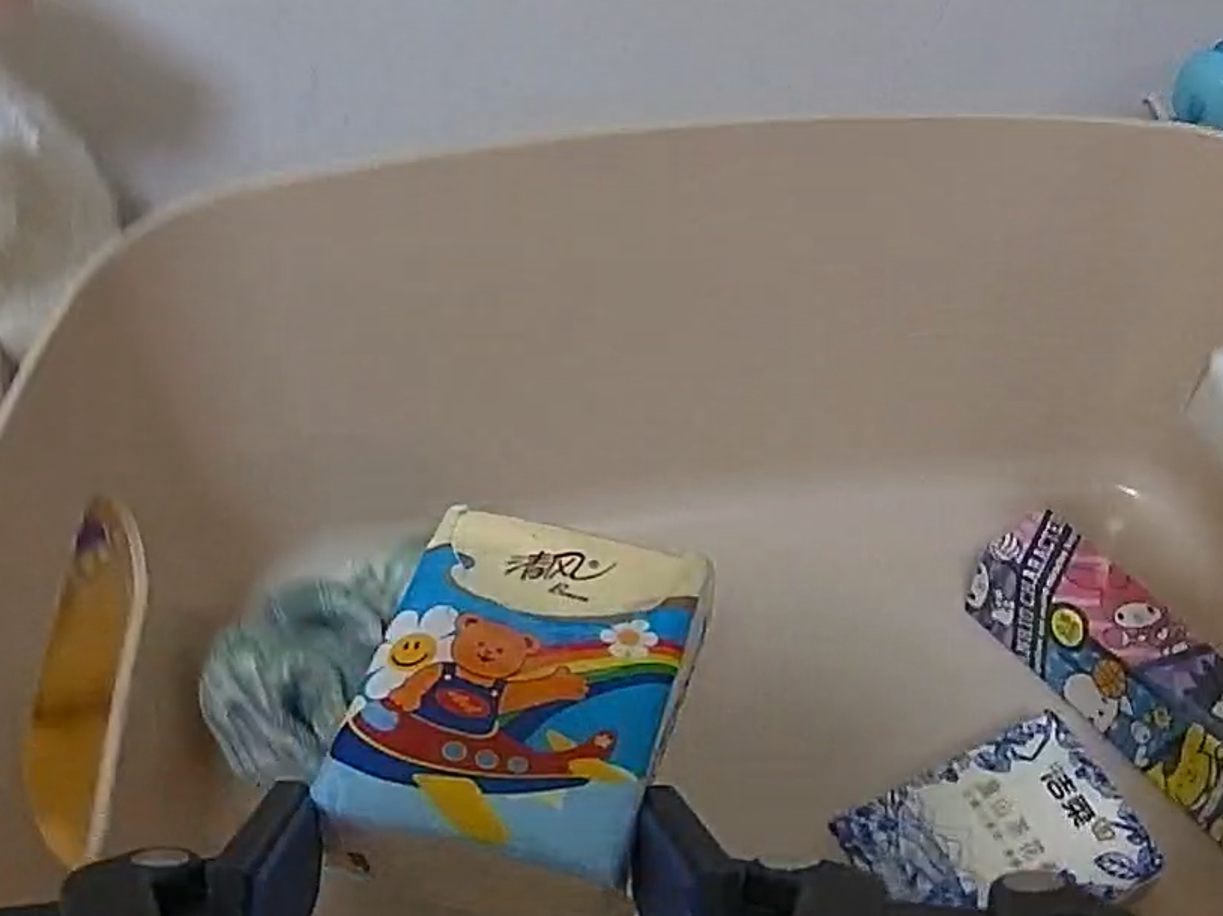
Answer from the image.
Q1. The blue cartoon tissue pack at pixel (496, 744) — how wide is it in reality?
(A) 0.044 m
(B) 0.086 m
A1. (A) 0.044 m

Q2. Which one is farther, camera-wise: the beige tub at pixel (815, 358) or the small box at pixel (1207, 738)?
(A) the beige tub
(B) the small box
A2. (A) the beige tub

Q3. Estimate, in the real 3D scene, the distance from the small box at pixel (1207, 738) to the blue cartoon tissue pack at pixel (496, 744).
(A) 0.083 m
(B) 0.376 m
(C) 0.177 m
(D) 0.039 m
A3. (C) 0.177 m

